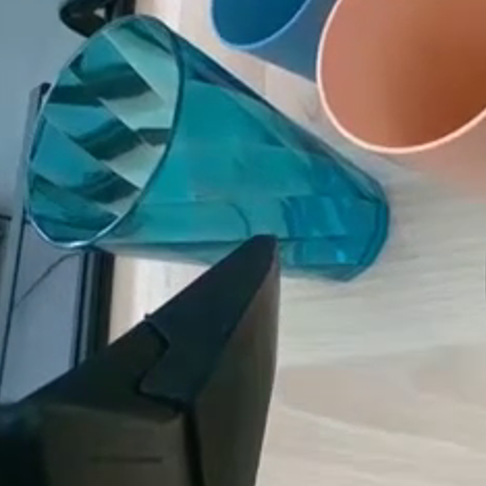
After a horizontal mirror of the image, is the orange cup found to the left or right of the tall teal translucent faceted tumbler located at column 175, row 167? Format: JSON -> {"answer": "left"}
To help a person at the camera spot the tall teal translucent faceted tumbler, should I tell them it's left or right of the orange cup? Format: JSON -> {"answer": "left"}
